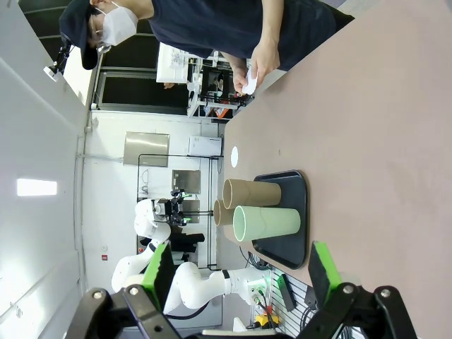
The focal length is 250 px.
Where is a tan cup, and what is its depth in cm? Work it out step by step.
Location: (239, 192)
Opposite edges: (223, 194), (280, 194)
Size in pixels = 280 - 223 = 57 px
True size ≈ 16.9 cm
Distance = focal length × true size / size in pixels = 250 × 16.9 / 57 = 74.1 cm
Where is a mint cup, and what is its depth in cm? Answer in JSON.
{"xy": [255, 222], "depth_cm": 58.2}
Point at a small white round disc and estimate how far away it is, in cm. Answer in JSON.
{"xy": [234, 155], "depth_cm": 116.0}
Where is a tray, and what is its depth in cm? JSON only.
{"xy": [287, 250], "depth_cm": 68.5}
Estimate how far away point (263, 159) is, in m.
0.86
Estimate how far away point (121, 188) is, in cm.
428.2
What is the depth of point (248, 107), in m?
1.01
